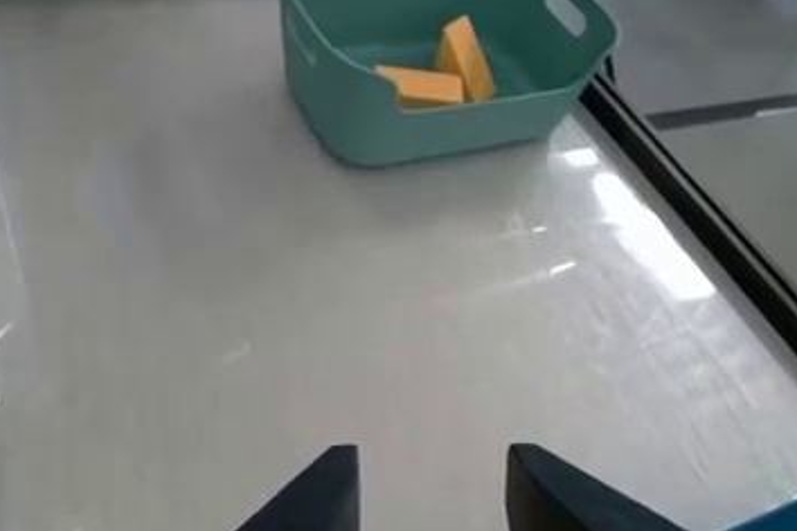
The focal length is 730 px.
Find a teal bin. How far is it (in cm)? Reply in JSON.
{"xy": [368, 7], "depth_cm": 50.2}
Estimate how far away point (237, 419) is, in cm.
34.3
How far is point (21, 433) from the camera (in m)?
0.320
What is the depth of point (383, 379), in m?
0.370
